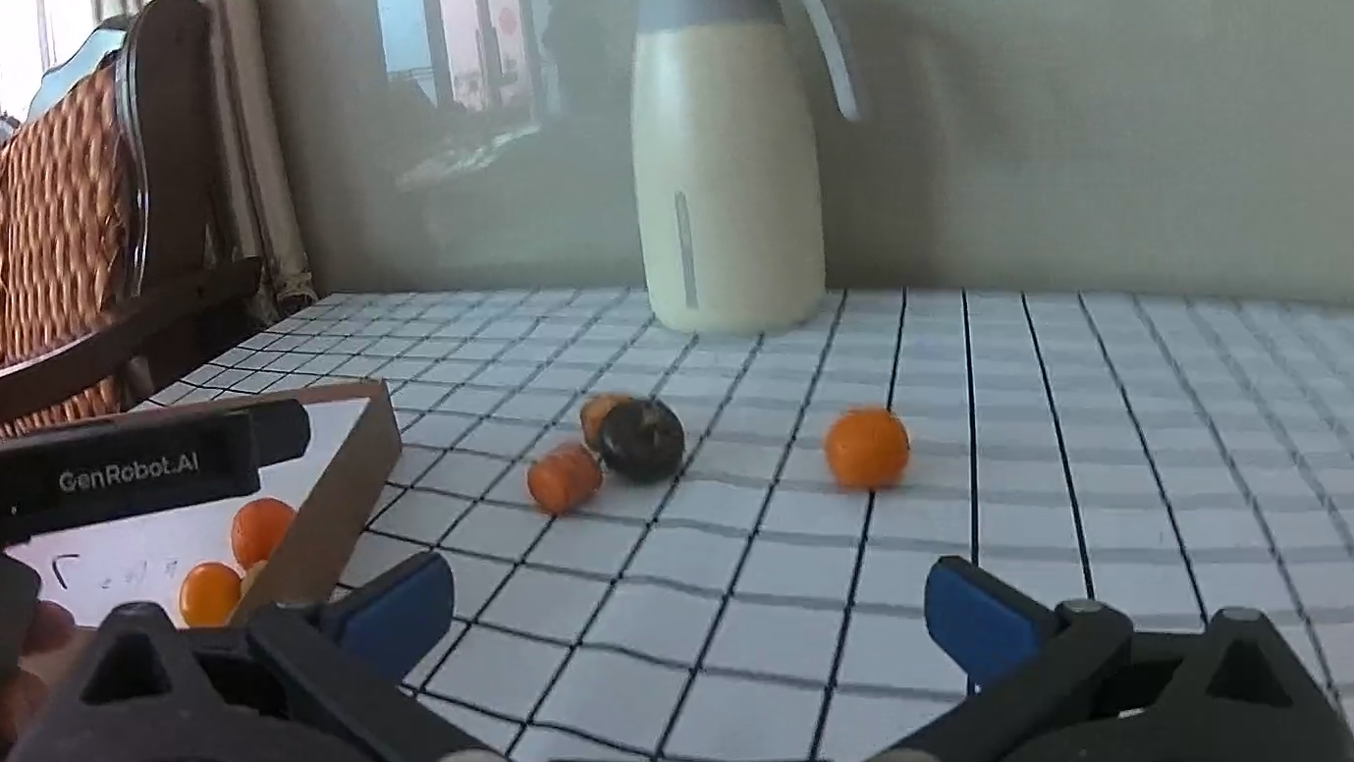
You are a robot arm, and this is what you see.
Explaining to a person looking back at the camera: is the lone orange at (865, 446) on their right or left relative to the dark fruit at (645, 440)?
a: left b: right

a

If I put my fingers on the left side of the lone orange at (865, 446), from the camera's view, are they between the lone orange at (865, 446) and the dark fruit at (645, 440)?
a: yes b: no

a

